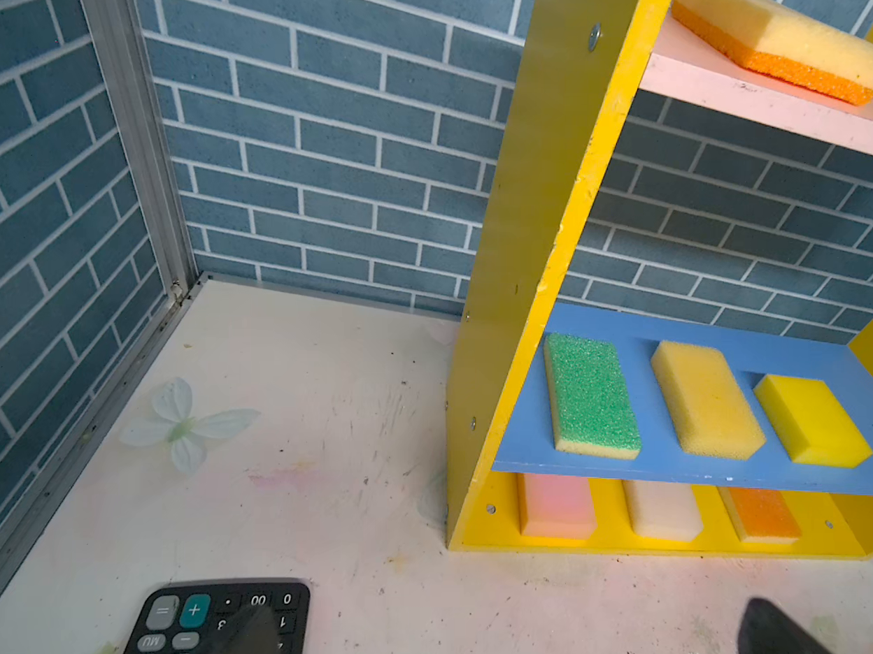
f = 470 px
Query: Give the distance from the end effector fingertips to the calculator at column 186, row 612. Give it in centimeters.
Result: 38.3 cm
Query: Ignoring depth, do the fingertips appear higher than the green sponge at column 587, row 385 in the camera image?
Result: No
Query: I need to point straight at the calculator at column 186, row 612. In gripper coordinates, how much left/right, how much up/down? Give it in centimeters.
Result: Left by 23.8 cm, down by 24.0 cm
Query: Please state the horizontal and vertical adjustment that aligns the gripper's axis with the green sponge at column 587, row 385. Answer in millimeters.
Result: Right by 79 mm, down by 124 mm
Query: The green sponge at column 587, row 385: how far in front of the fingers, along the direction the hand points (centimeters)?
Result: 29.3 cm
